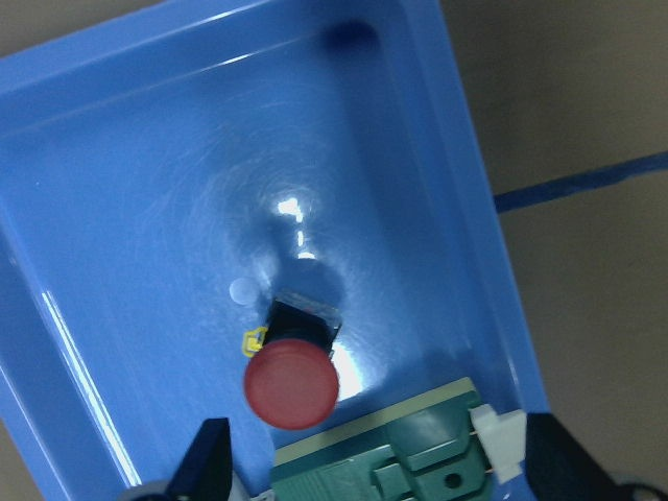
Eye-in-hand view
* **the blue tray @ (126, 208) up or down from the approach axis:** up
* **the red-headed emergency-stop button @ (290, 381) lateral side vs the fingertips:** left
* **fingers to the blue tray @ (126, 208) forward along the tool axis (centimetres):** 9.6
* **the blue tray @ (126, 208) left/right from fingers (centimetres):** 12.1 to the left
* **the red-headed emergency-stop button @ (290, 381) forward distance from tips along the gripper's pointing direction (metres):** 0.031
